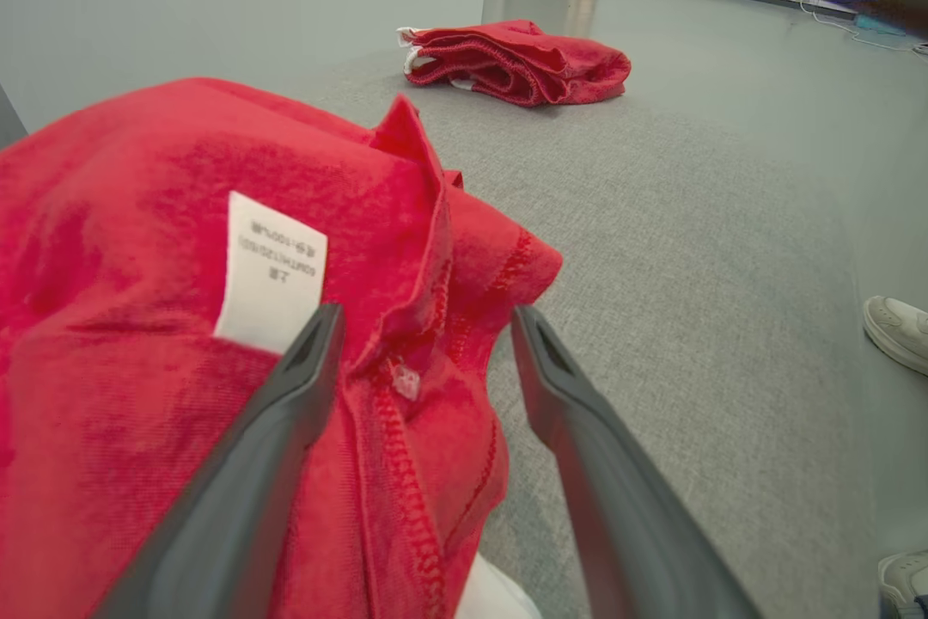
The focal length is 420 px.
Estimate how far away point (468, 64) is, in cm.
34.3
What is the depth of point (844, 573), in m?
0.13
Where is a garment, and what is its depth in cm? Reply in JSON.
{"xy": [515, 63], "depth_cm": 32.0}
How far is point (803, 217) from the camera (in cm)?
26.5
